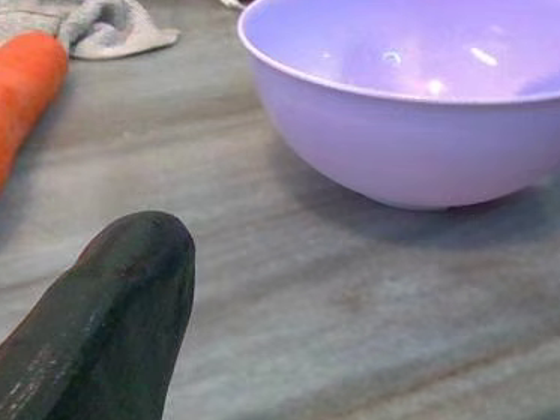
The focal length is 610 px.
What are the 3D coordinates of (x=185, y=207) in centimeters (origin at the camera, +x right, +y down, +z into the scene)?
(-3.5, -0.1, 23.6)

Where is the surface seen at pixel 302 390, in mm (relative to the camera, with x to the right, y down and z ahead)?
(6, 48, 160)

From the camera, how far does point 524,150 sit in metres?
0.175

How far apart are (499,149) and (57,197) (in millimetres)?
167

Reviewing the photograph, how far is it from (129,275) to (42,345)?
1.5 cm

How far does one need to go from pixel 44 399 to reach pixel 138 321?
0.059 ft

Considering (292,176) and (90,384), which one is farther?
(292,176)

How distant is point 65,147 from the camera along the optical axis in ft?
0.918

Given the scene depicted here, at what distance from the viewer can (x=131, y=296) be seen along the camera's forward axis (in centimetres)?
7.6

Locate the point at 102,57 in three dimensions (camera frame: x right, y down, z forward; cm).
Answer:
(-10.3, -9.0, 37.2)

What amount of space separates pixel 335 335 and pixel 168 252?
0.096 meters

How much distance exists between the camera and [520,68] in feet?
0.839

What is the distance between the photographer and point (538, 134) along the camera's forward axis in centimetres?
17.0

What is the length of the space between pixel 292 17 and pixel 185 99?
0.087 metres

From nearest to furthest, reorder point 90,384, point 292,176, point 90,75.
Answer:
point 90,384
point 292,176
point 90,75

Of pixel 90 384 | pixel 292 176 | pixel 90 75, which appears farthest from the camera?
pixel 90 75

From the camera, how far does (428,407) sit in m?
0.153

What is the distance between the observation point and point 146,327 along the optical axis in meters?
0.080

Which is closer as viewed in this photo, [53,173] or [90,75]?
[53,173]

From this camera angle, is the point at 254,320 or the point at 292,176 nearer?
the point at 254,320

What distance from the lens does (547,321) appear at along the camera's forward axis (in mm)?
175

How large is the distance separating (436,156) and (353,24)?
12.0cm

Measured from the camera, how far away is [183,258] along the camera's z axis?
0.096 m
